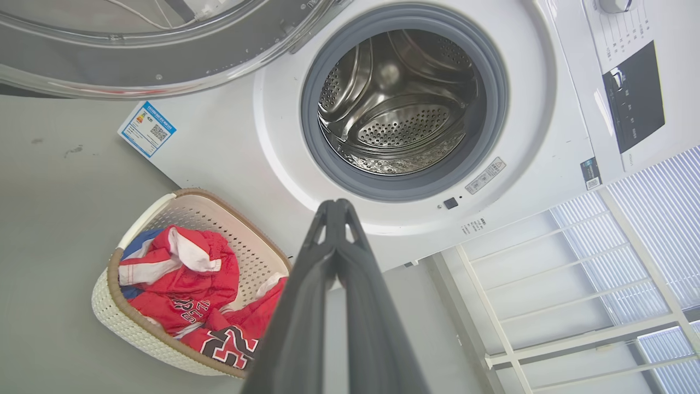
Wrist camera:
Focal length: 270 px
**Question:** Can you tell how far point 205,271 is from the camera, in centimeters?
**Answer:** Somewhere near 46.3 cm.

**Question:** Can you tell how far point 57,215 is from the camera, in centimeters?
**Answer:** Somewhere near 41.1 cm.

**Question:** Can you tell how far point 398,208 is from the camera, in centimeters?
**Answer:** Somewhere near 57.1 cm.

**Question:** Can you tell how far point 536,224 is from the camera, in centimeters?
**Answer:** Somewhere near 162.0 cm.

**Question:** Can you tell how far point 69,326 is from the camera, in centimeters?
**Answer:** Somewhere near 36.6 cm.

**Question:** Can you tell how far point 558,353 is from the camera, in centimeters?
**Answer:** Somewhere near 141.7 cm.

